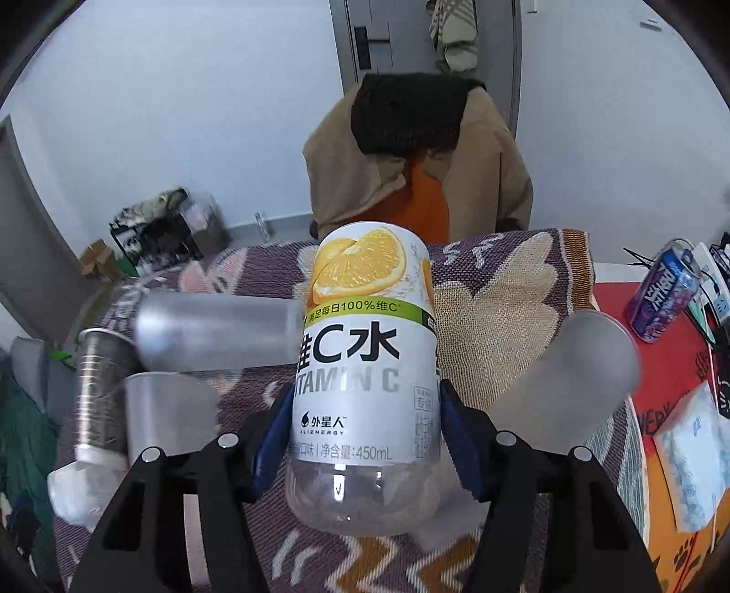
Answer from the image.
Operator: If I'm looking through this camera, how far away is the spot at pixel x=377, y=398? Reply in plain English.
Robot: 89 mm from the camera.
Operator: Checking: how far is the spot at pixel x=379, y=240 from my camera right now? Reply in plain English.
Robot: Depth: 121 mm.
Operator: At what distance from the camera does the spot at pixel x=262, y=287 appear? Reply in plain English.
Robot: The spot at pixel x=262, y=287 sits about 269 mm away.
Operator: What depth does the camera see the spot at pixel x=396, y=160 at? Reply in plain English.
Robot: About 640 mm.
